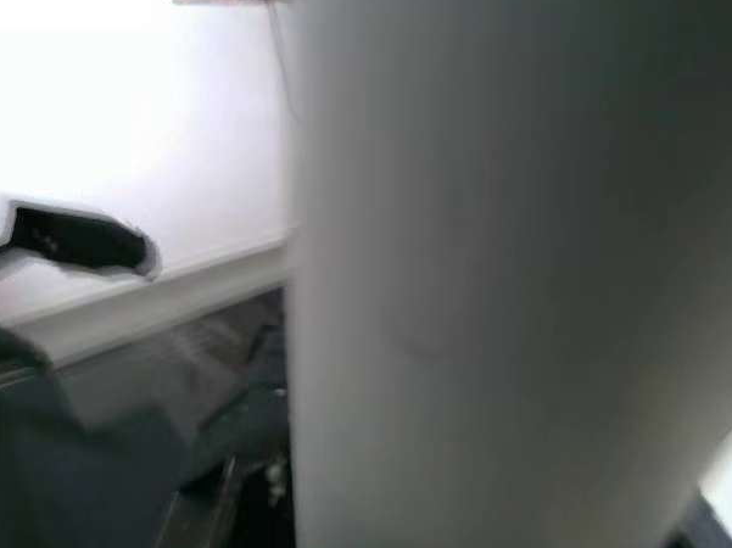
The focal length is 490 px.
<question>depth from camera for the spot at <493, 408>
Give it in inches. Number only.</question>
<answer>2</answer>
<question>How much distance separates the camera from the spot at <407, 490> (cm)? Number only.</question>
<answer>6</answer>
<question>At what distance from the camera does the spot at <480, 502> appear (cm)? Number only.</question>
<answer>6</answer>
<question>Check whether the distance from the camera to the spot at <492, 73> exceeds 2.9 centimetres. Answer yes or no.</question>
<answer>Yes</answer>
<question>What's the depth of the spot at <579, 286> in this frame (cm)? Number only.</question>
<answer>5</answer>
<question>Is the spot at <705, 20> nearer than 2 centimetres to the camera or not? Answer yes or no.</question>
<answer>No</answer>
